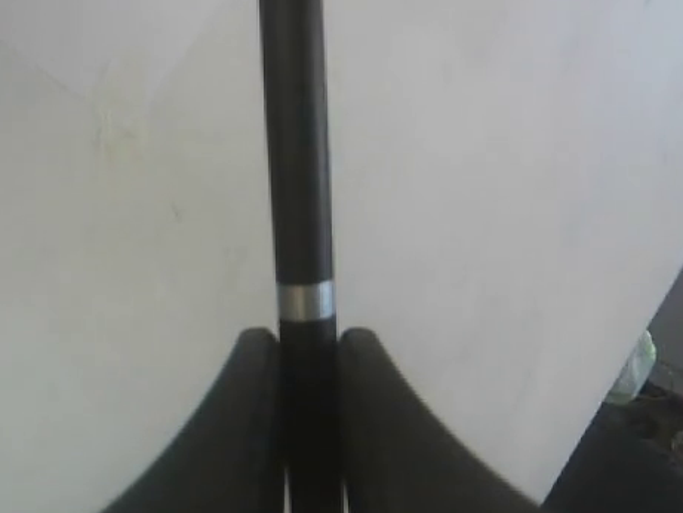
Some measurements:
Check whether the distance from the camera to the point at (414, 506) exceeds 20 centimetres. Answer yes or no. No.
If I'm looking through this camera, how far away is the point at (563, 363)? 41.6 centimetres.
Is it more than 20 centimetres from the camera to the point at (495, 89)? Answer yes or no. Yes.
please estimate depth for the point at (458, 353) 38.6 centimetres.
